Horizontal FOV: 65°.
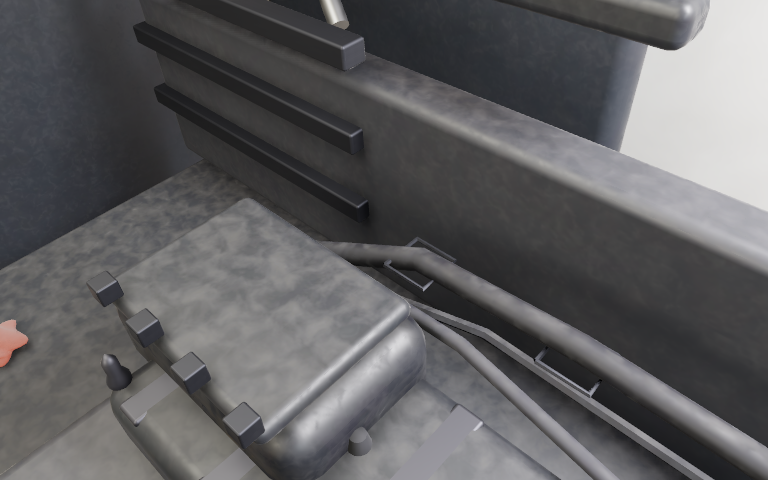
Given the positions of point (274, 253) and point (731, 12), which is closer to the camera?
point (274, 253)

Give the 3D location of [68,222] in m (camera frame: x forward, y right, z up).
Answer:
(2.541, -1.320, 0.073)

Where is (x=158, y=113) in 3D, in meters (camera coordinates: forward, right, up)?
(2.624, -0.974, 0.546)

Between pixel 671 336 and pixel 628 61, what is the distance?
0.773 metres

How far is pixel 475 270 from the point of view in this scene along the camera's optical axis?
1.435 m

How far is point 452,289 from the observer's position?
1135mm

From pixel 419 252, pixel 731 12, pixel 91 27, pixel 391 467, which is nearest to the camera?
pixel 391 467

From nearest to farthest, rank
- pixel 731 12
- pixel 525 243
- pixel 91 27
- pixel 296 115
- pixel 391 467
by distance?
pixel 391 467 → pixel 525 243 → pixel 296 115 → pixel 731 12 → pixel 91 27

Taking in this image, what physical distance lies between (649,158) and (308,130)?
4.318 ft

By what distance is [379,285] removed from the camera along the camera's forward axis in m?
1.052

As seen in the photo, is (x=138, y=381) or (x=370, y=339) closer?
(x=370, y=339)

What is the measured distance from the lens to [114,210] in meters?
2.056

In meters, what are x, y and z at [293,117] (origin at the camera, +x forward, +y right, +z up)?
(1.558, -0.232, 0.314)

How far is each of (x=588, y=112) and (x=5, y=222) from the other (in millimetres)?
2153

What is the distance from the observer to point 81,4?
219.5 centimetres

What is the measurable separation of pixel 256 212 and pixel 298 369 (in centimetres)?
39.4

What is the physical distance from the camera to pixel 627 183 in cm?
106.4

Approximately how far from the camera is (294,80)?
153.8 cm

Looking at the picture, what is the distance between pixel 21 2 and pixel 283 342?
1.799m

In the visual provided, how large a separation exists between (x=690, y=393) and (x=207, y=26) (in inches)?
58.95

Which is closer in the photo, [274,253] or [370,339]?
[370,339]

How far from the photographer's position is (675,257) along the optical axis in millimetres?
1025

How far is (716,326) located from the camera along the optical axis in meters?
1.042
